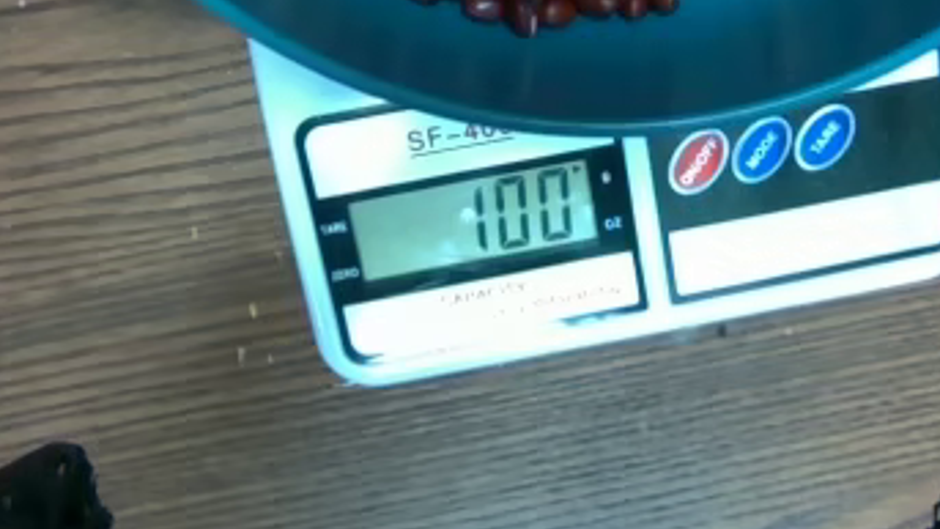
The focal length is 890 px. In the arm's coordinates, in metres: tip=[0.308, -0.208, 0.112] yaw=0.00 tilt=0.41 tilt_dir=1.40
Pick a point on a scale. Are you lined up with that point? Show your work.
Scale: pixel (497, 248)
Spot straight below the gripper: (502, 311)
Gap right in the picture ≈ -0.001 m
Gap up in the picture ≈ 0.015 m
Picture right, in the arm's axes = (cos(yaw), sin(yaw)) = (cos(0.00), sin(0.00)) = (1.000, 0.000)
Picture up, in the arm's axes = (-sin(yaw), cos(yaw)) = (0.000, 1.000)
Move = gap right × picture right + gap up × picture up = -0.001 × (1.000, 0.000) + 0.015 × (0.000, 1.000) = (-0.001, 0.015) m
Goal = tip + move = (0.308, -0.208) + (-0.001, 0.015) = (0.307, -0.193) m
Distance to move = √((-0.001)² + 0.015²) = 0.015 m
Lined up (within 0.02 m)? 0.015 < 0.02, so yes
